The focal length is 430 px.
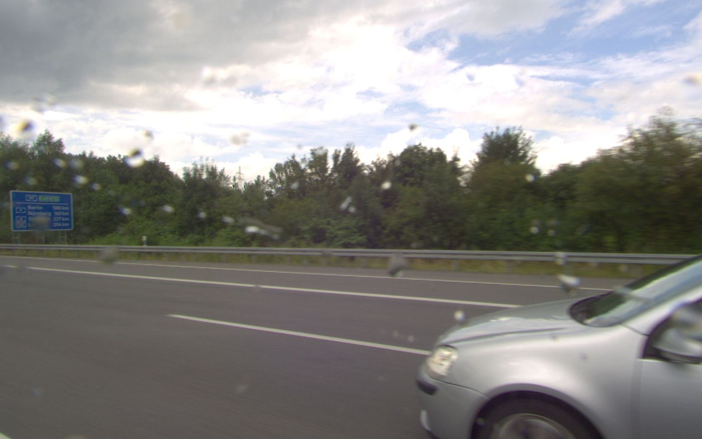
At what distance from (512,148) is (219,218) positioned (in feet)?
95.7

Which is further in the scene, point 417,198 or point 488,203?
point 417,198

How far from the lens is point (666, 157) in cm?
2117

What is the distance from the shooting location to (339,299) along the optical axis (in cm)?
984

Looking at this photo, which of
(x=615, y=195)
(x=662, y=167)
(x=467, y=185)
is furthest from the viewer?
(x=467, y=185)

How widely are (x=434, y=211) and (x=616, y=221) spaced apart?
9892 mm

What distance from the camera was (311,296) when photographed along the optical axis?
10.2 metres

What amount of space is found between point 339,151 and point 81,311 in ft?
137

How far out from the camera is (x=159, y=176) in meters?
54.1

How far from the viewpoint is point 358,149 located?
48.0m

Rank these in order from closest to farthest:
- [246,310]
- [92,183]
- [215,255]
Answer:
[246,310]
[215,255]
[92,183]

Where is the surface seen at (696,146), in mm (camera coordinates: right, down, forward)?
(16953, -3443, 21679)

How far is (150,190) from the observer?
169 ft

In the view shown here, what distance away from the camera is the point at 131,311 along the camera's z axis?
8.32 metres

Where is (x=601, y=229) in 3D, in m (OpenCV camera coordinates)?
(13.49, 0.55, 23.59)

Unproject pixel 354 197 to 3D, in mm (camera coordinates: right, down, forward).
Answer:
(288, -1583, 31927)

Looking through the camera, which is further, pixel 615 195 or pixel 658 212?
pixel 615 195

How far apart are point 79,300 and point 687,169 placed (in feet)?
80.4

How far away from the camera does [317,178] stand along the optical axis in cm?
4734

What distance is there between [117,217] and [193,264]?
32119 mm

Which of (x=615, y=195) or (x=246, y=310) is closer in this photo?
(x=246, y=310)

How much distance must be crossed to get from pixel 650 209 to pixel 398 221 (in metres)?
13.8

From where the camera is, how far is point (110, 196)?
1882 inches
